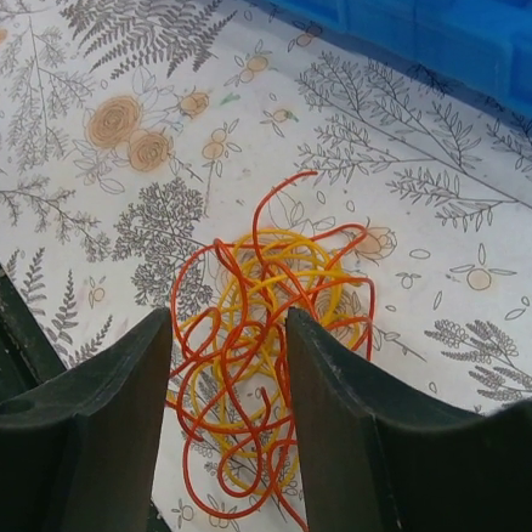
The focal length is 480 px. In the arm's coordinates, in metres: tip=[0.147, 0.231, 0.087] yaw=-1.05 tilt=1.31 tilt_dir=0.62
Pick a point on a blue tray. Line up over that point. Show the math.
Blue tray: at (527, 32)
Where the gripper would land: (288, 365)
Offset right in the picture ≈ 0.107 m
Offset up in the picture ≈ 0.099 m
Picture right, in the arm's axes = (cos(yaw), sin(yaw)) = (cos(-1.05), sin(-1.05)) = (0.498, -0.867)
Picture up, in the arm's axes = (-sin(yaw), cos(yaw)) = (0.867, 0.498)
Move = offset right * picture right + offset up * picture up = 0.107 * (0.498, -0.867) + 0.099 * (0.867, 0.498) = (0.139, -0.043) m
New position = tip + move = (0.147, 0.231) + (0.139, -0.043) = (0.286, 0.188) m
Length of the move = sqrt(0.139^2 + (-0.043)^2) = 0.145 m
Already lined up (within 0.02 m)? 0.145 >= 0.02, so no
